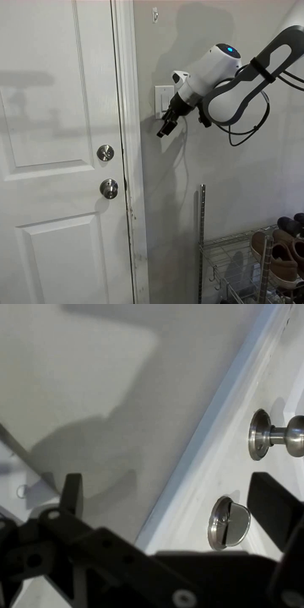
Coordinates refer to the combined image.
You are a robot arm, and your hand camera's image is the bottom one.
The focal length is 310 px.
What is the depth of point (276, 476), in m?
0.495
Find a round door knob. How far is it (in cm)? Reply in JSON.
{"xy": [298, 435], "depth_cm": 37.0}
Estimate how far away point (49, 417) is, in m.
0.170
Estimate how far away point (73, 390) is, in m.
0.180
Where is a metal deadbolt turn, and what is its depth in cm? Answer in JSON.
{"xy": [228, 523], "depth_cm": 34.8}
